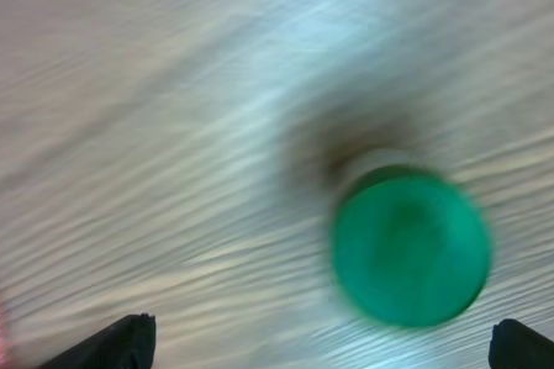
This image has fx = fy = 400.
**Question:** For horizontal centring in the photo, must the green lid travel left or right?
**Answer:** Left

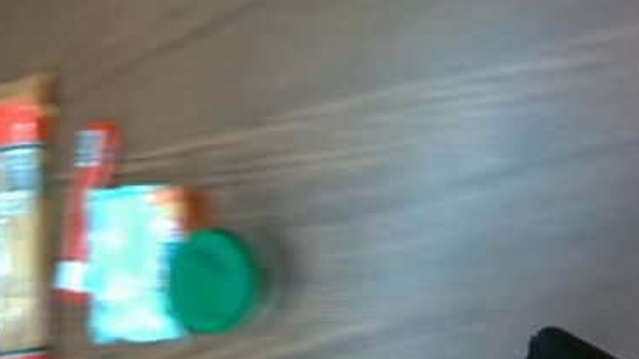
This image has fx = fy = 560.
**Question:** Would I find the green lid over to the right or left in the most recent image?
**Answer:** Left

